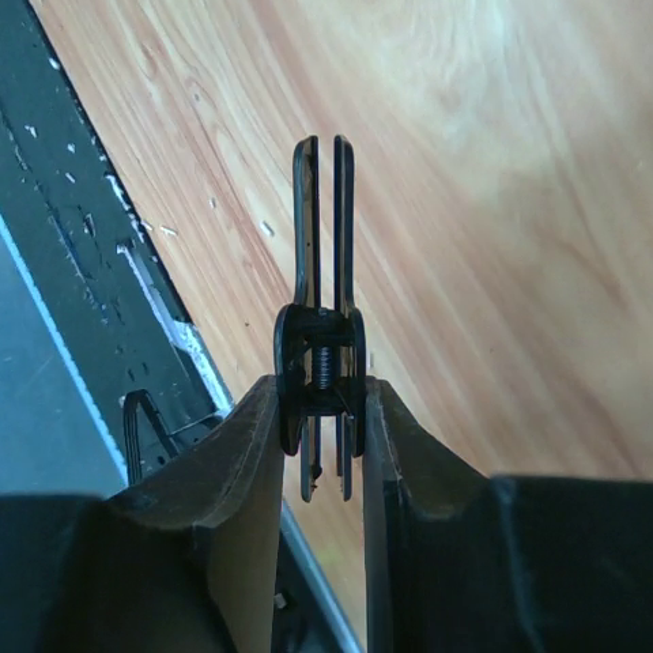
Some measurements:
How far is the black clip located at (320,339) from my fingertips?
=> Roughly 2.1 cm
